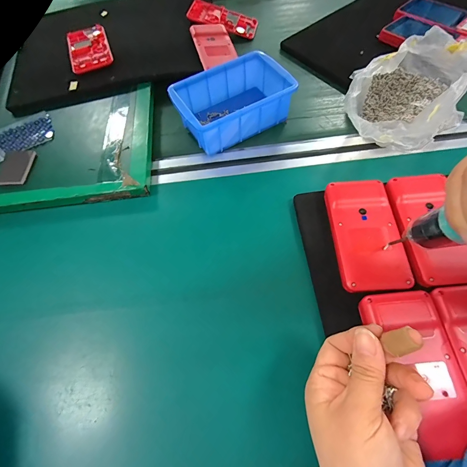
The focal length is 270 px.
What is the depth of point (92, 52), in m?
0.432
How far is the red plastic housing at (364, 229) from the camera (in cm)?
28.1
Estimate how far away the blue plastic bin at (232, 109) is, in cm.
36.6
